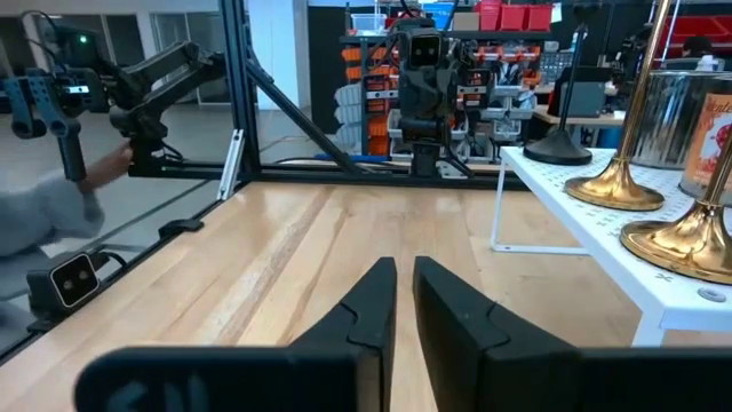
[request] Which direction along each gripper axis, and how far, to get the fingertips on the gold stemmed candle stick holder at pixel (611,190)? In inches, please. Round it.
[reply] right by 7 in; down by 1 in; forward by 6 in
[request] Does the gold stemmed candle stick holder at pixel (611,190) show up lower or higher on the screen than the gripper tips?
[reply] higher
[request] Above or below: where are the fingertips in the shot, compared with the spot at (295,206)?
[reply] below
